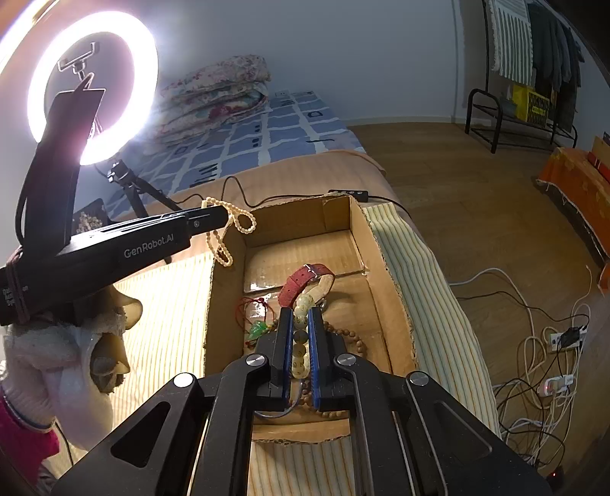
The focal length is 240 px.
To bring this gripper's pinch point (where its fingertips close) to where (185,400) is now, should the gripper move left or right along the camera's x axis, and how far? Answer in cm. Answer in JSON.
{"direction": "left", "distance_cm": 3.5}

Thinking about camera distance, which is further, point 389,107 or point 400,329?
point 389,107

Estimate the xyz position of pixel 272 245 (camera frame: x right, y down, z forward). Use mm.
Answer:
(-40, -12, 336)

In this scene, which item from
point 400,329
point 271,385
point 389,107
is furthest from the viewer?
point 389,107

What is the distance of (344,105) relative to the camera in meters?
1.348

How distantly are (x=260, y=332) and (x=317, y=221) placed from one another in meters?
0.164

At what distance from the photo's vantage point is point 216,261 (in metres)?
0.259

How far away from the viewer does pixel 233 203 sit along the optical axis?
17.60 inches

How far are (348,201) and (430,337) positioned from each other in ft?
0.637

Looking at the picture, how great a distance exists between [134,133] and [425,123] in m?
1.843

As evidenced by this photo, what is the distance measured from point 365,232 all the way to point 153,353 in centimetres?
31.9

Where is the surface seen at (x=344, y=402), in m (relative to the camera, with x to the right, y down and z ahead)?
(0.015, 0.049, 0.065)

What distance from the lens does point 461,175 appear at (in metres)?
0.915

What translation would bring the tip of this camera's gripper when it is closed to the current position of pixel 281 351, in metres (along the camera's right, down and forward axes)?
(-0.008, 0.001, -0.044)

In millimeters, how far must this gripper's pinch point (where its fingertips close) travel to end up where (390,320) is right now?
117

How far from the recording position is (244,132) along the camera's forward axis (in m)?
0.807

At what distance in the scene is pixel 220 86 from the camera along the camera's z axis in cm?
78.5

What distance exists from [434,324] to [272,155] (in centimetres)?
55.3

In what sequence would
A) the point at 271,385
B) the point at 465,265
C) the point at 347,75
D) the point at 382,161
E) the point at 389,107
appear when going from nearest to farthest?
1. the point at 271,385
2. the point at 465,265
3. the point at 382,161
4. the point at 347,75
5. the point at 389,107

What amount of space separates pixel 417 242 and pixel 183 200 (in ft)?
1.661

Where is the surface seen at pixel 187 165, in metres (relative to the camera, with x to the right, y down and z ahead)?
(-0.386, -0.302, 0.698)

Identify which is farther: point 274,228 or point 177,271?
point 177,271

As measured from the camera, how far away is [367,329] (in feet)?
0.762

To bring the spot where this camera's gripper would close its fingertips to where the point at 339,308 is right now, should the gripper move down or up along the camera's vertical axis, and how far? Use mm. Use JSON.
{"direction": "down", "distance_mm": 25}

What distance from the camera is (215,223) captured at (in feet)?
0.541

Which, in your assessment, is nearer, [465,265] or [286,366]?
[286,366]

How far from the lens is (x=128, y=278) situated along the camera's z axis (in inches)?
14.12
